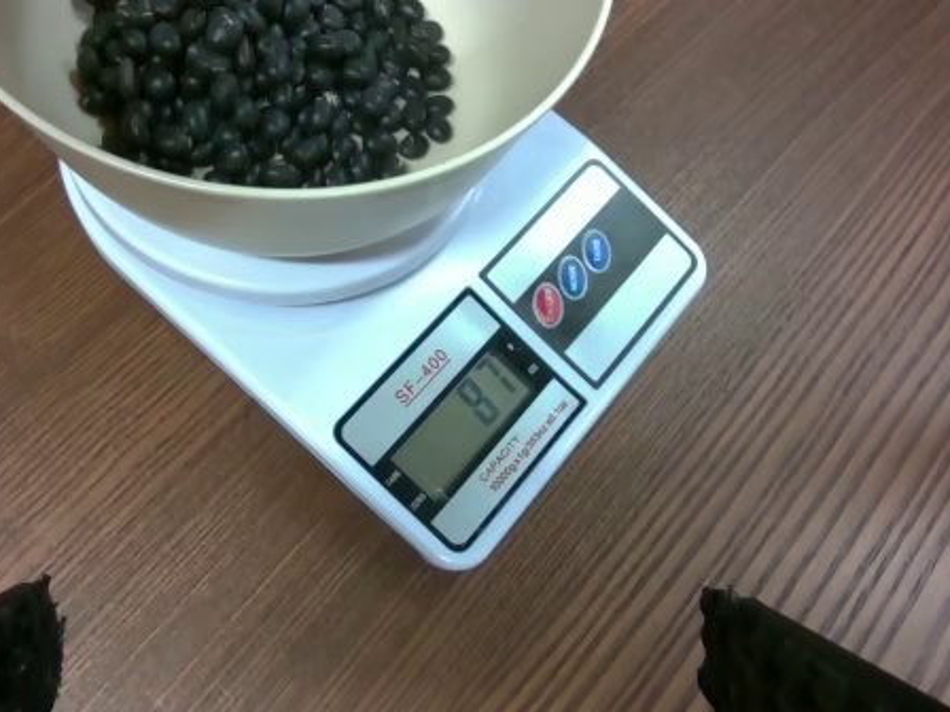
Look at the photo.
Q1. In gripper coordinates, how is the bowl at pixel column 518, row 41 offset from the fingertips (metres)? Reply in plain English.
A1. 0.04 m right, 0.07 m up and 0.16 m forward from the fingertips.

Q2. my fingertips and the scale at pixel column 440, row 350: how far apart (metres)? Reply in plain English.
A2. About 0.14 m.

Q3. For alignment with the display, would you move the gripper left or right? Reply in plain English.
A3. Right, no doubt.

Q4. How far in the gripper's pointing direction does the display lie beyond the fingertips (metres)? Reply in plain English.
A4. That'd be 0.12 m.

